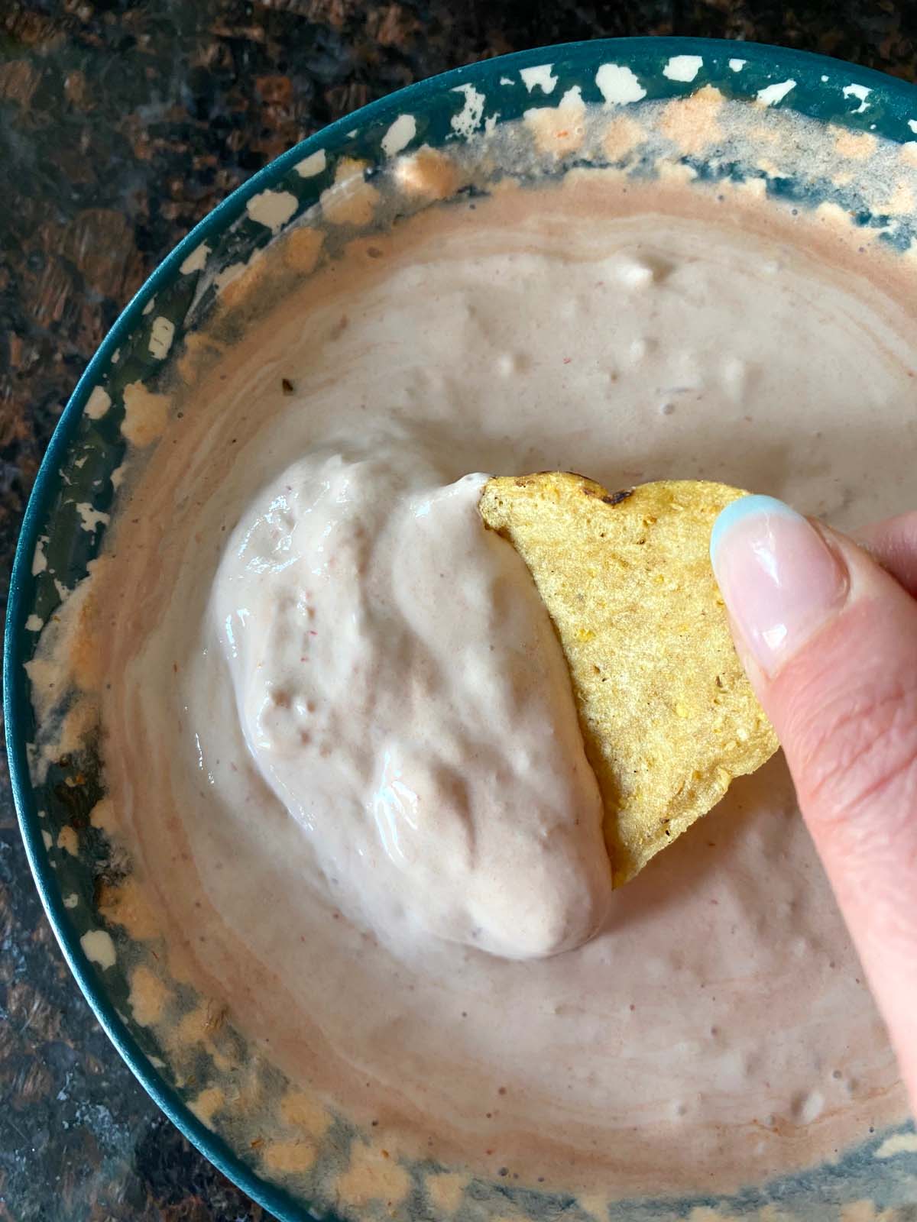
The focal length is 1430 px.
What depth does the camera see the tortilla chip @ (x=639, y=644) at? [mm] 145
